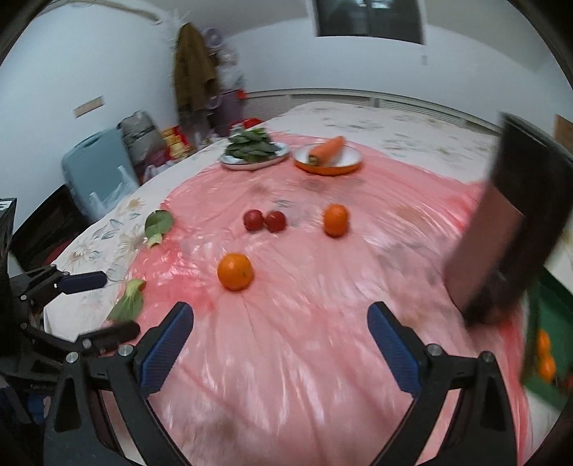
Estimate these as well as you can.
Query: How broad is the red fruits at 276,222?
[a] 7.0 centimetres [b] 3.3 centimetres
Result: b
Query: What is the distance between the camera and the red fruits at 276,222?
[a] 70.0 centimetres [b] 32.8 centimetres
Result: b
